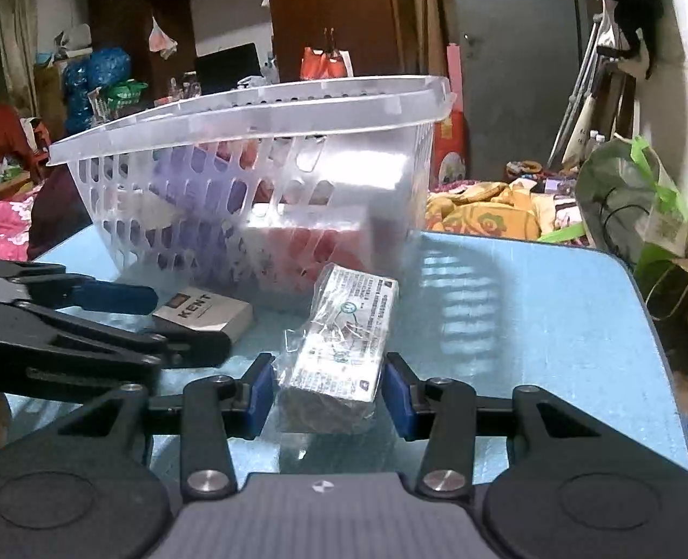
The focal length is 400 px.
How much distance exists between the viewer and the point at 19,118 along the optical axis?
7.848ft

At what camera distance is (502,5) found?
1847 mm

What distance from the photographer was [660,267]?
1.767 ft

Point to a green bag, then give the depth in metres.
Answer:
[626,198], 0.688 metres

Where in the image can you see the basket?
(248, 117)

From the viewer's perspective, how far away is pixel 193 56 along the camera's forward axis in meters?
2.864

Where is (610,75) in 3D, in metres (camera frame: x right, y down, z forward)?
(1.012, -0.749, 1.121)

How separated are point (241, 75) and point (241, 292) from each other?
2855 mm

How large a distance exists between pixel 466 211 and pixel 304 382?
792 mm

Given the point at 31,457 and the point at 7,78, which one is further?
the point at 7,78

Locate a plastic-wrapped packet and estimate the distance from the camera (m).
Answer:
(342, 344), 0.132 m

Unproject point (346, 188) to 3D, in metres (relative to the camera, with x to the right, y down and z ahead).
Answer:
(0.001, -0.045, 0.196)

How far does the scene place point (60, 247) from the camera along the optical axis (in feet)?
1.307

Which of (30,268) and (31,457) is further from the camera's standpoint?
(30,268)

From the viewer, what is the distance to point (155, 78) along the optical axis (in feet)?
8.630

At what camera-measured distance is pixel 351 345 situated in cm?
13.1

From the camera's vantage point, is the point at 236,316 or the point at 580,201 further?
the point at 580,201

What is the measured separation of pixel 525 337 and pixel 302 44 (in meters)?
2.426

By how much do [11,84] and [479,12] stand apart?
12.198ft

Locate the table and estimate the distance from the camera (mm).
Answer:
(523,317), 228 mm

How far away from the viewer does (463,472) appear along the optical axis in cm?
6.1
